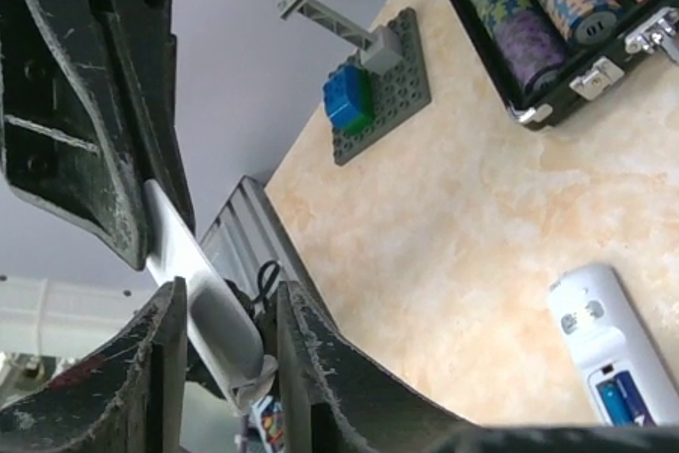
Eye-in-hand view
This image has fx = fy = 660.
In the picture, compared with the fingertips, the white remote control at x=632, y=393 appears lower.
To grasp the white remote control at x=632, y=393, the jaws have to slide right.
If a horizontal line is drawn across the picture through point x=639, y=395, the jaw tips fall above it.
